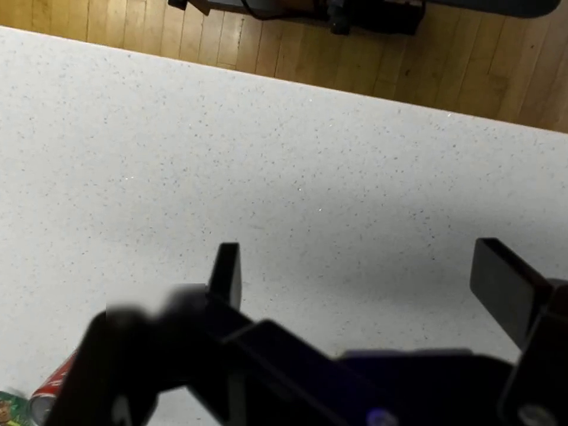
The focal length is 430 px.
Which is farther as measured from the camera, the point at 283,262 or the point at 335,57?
the point at 335,57

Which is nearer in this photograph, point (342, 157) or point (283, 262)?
point (342, 157)

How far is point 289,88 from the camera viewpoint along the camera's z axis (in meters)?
0.44

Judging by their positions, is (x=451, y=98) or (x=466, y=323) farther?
(x=451, y=98)

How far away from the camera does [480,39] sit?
46.84 inches

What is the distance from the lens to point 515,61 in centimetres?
119.7

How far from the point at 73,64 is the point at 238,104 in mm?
181

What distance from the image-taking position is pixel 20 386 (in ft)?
1.87

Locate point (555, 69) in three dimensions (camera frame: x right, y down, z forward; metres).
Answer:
(0.743, -0.393, 1.194)

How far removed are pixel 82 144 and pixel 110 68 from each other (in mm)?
89

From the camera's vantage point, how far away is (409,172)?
449 millimetres

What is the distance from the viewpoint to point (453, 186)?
17.65 inches

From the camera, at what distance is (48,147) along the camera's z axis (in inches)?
18.80

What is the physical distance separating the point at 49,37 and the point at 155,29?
893 millimetres

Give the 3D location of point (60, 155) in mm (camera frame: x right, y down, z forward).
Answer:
(-251, -65, 479)

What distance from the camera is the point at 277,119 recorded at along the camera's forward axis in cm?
44.7

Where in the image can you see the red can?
[50, 392]

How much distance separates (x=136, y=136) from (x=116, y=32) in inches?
38.65
